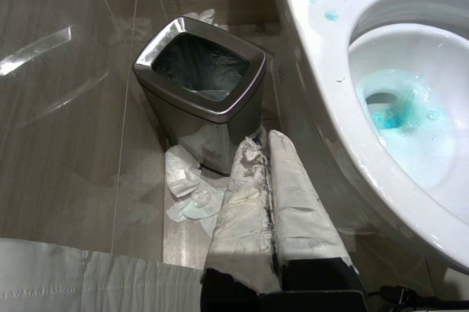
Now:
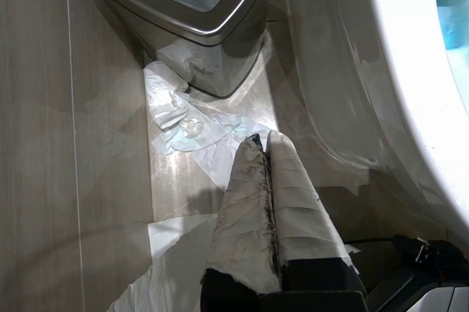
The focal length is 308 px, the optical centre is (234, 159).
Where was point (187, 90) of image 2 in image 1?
[199, 168]
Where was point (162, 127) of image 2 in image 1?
[177, 196]
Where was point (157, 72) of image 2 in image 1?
[176, 154]
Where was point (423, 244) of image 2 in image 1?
[403, 288]
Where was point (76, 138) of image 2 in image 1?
[118, 185]
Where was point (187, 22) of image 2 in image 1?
[206, 106]
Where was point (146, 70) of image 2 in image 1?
[167, 153]
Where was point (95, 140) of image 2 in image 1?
[129, 193]
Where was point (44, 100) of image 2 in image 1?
[105, 152]
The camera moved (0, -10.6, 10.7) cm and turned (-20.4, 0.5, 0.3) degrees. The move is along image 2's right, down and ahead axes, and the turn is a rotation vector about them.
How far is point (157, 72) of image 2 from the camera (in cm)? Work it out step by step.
Same point in image 1: (176, 154)
Lens distortion: small
With the camera's turn undone = (176, 154) rotated by (20.4, -0.5, -0.3) degrees = (168, 39)
Disparity in y = 39 − 72 = -33 px
Pixels from centre = 39 − 159 = -120 px
Depth = (focal length × move down − pixels from centre × move ahead) ÷ disparity = (308 × (-10.6) − (-120) × 10.7) ÷ (-33) = (-3264.8 − (-1284)) ÷ (-33) = -1980.8 ÷ (-33) = 60.0 cm
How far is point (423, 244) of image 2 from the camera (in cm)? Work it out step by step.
Same point in image 1: (403, 288)
Lens distortion: small
With the camera's turn undone = (403, 288) rotated by (20.4, -0.5, -0.3) degrees = (387, 170)
Disparity in y = 170 − 244 = -74 px
Pixels from centre = 170 − 159 = 11 px
Depth = (focal length × move down − pixels from centre × move ahead) ÷ disparity = (308 × (-10.6) − 11 × 10.7) ÷ (-74) = (-3264.8 − 117.7) ÷ (-74) = -3382.5 ÷ (-74) = 45.7 cm
